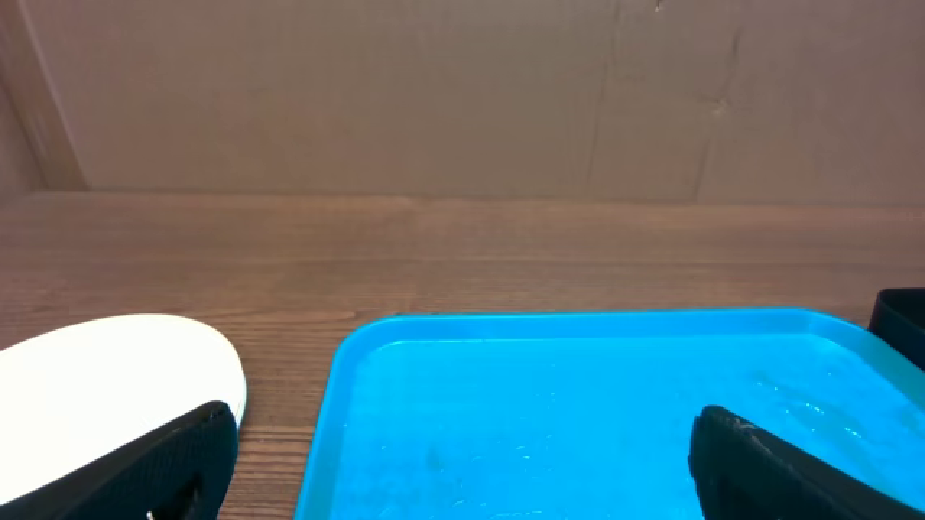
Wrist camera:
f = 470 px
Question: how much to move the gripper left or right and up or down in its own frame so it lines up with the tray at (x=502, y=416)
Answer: Move 2.5 cm to the right and 15.0 cm down.

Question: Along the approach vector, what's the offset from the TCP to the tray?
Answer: Looks like 15.6 cm.

